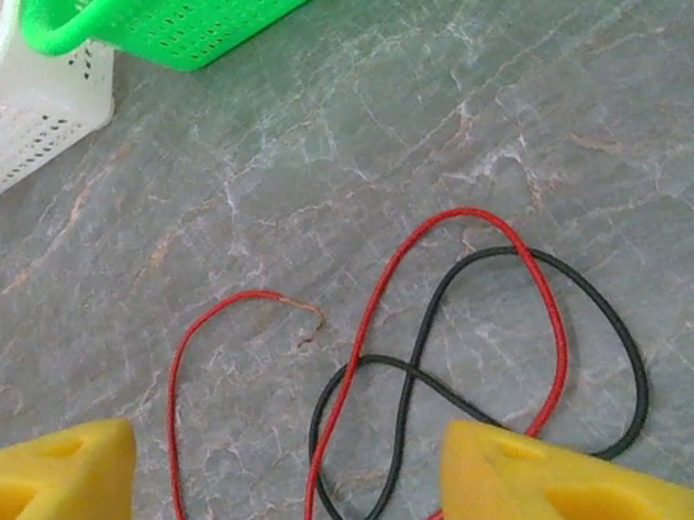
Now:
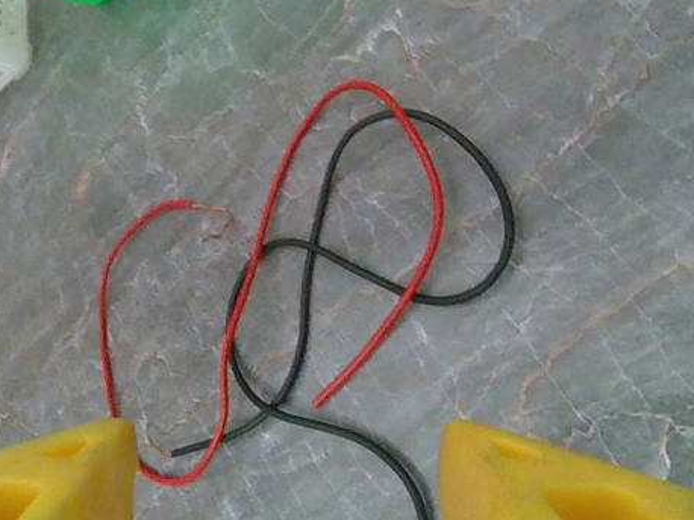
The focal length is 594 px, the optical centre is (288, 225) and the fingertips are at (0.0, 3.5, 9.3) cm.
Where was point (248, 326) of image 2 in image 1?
[334, 438]
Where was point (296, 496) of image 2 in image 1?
out of view
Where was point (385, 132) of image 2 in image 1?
[500, 262]
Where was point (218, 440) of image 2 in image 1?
out of view
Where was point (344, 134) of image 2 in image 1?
[458, 260]
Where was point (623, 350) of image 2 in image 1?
out of view
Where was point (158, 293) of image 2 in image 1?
[235, 382]
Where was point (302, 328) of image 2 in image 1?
[396, 453]
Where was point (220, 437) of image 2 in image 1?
out of view
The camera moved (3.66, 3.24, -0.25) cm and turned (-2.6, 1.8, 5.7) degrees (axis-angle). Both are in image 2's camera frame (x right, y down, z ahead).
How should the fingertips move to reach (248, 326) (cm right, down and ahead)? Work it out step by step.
Same point in image 1: (334, 438)
Lens distortion: small
Corrected for the turn = (334, 438) rotated by (2.6, -1.8, -5.7) degrees = (334, 403)
Disparity in x = 334 − 248 = 86 px
Pixels from centre = 334 − 288 = 46 px
Depth = (focal length × move right − pixels from centre × move ahead) / disparity = (594 × 3.66 − 46 × (-0.25)) / 86 = (2174.04 − (-11.5)) / 86 = 2185.54 / 86 = 25.4 cm
Right of the camera = (x − centre x) × depth / focal length = (248 − 288) × 25.4 / 594 = -1.7 cm
Down from the camera = (y − centre y) × depth / focal length = (326 − 225) × 25.4 / 594 = 4.3 cm
From the fingertips = (right, down, depth) − fingertips = (-1.7, 4.3, 25.4) − (0.0, 3.5, 9.3) = (-1.7, 0.8, 16.1) cm
Is that point where the fingertips would close? no
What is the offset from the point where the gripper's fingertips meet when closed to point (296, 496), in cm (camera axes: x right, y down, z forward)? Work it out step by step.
Same point in image 1: out of view, so can't triangulate
Depth by eye ≈ 22.3 cm
Right of the camera = (x − centre x) × depth / focal length = (296 − 288) × 22.3 / 594 = 0.3 cm
Down from the camera = (y − centre y) × depth / focal length = (496 − 225) × 22.3 / 594 = 10.2 cm
From the fingertips = (right, down, depth) − fingertips = (0.3, 10.2, 22.3) − (0.0, 3.5, 9.3) = (0.3, 6.7, 13.0) cm
Is that point where the fingertips would close? no
